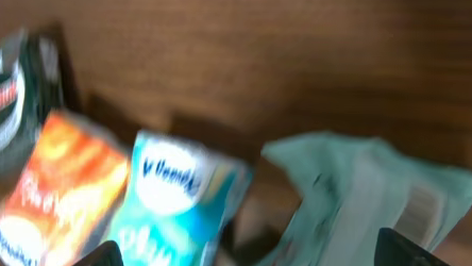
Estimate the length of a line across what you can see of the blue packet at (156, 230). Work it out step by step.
True span ≈ 4.6 cm
Endpoints: (115, 213), (215, 255)
Apparent span = √((215 − 115)² + (255 − 213)²) = 108 px
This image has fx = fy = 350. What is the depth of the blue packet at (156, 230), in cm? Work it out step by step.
Depth = focal length × true span ÷ apparent span = 350 × 4.6 ÷ 108 = 14.9 cm
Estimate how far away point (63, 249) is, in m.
0.152
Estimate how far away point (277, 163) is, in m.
0.161
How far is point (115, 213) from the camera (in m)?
0.154
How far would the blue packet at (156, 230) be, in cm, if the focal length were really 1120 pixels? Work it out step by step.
Depth = focal length × true span ÷ apparent span = 1120 × 4.6 ÷ 108 = 47.7 cm
